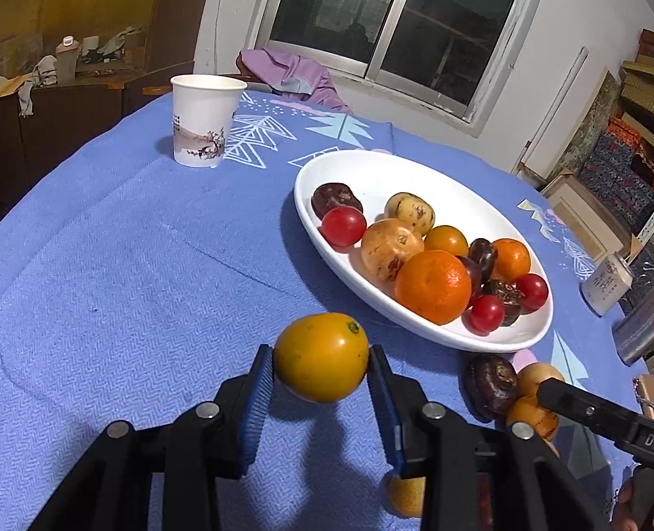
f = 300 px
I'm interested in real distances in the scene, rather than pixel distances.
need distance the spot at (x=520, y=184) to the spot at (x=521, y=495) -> 73.5cm or so.
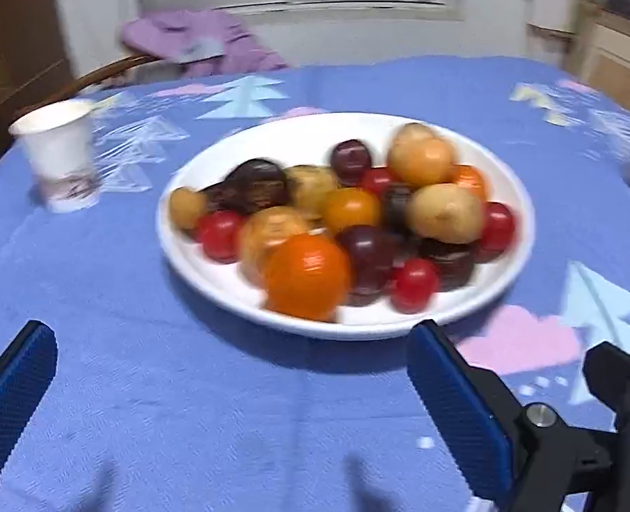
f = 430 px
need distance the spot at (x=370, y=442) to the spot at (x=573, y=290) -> 17.9cm or so.
